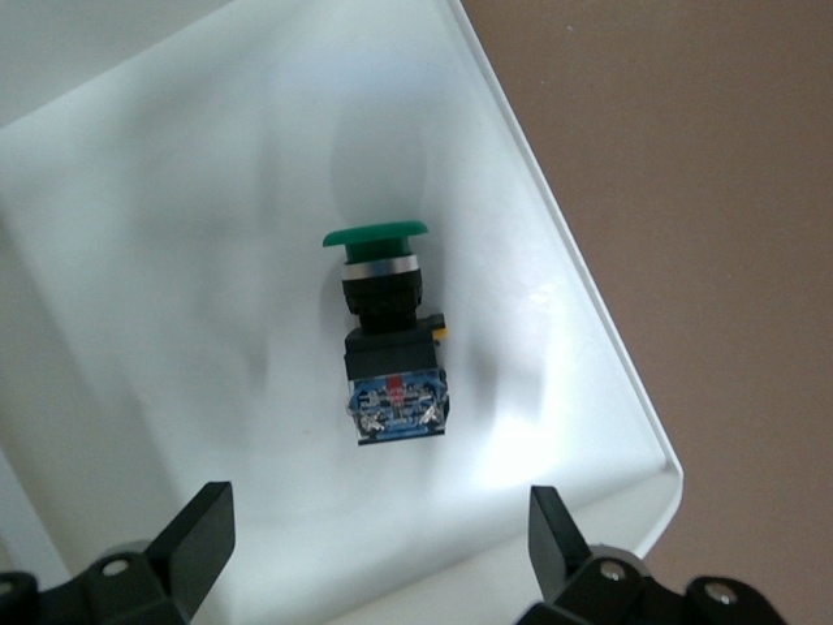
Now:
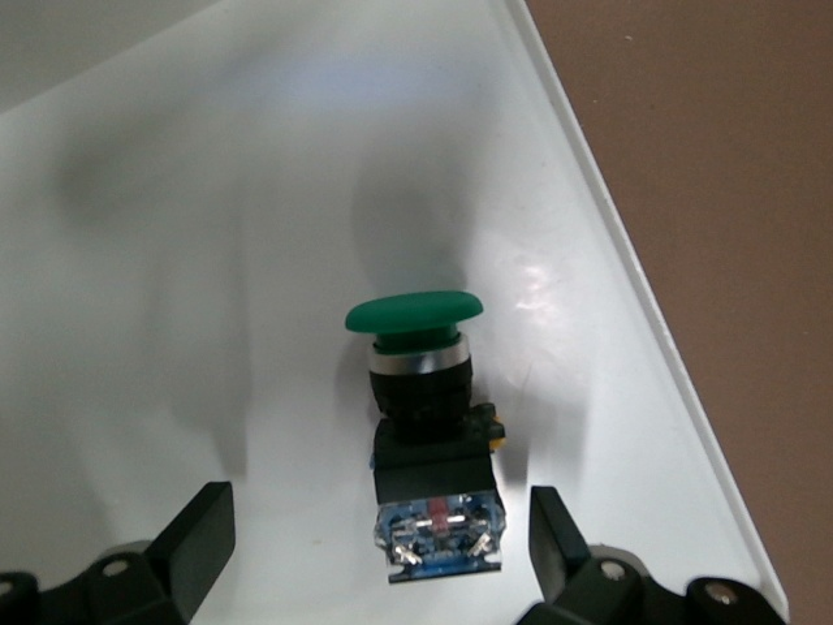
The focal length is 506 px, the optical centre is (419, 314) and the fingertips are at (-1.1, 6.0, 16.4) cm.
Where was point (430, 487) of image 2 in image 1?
[388, 366]
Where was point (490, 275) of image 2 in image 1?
[438, 213]
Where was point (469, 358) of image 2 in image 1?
[419, 269]
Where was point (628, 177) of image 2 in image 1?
[569, 142]
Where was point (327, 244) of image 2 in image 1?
[310, 190]
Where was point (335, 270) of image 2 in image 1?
[317, 210]
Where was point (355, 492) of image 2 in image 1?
[336, 390]
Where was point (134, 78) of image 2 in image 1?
[166, 64]
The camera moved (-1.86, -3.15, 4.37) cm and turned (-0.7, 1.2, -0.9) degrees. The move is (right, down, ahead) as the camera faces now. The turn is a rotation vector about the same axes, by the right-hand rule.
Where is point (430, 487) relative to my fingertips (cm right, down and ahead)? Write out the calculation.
Same point in image 1: (388, 366)
Lens distortion: small
With the camera's turn undone = (388, 366) rotated by (0.7, -1.2, 0.9) degrees = (377, 359)
Shift in y = 359 - 487 = -128 px
Pixels from centre = 359 - 314 = 45 px
Depth = (focal length * move down - pixels from centre * move ahead) / shift = (506 * (-3.15) - 45 * 4.37) / (-128) = (-1593.9 - 196.65) / (-128) = -1790.55 / (-128) = 14.0 cm
Right of the camera = (x - centre x) * depth / focal length = (430 - 419) * 14.0 / 506 = 0.3 cm
Down from the camera = (y - centre y) * depth / focal length = (487 - 314) * 14.0 / 506 = 4.8 cm
Offset = (right, down, depth) - fingertips = (0.3, 4.8, 14.0) - (-1.1, 6.0, 16.4) = (1.4, -1.2, -2.4) cm
Between the fingers? maybe
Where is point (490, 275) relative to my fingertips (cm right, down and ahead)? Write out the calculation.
Same point in image 1: (438, 213)
Lens distortion: small
With the camera's turn undone = (438, 213) rotated by (0.7, -1.2, 0.9) degrees = (429, 207)
Shift in y = 207 - 275 = -68 px
Pixels from centre = 207 - 314 = -107 px
Depth = (focal length * move down - pixels from centre * move ahead) / shift = (506 * (-3.15) - (-107) * 4.37) / (-68) = (-1593.9 - (-467.59)) / (-68) = -1126.31 / (-68) = 16.6 cm
Right of the camera = (x - centre x) * depth / focal length = (490 - 419) * 16.6 / 506 = 2.3 cm
Down from the camera = (y - centre y) * depth / focal length = (275 - 314) * 16.6 / 506 = -1.3 cm
Offset = (right, down, depth) - fingertips = (2.3, -1.3, 16.6) - (-1.1, 6.0, 16.4) = (3.4, -7.3, 0.2) cm
Between the fingers? no
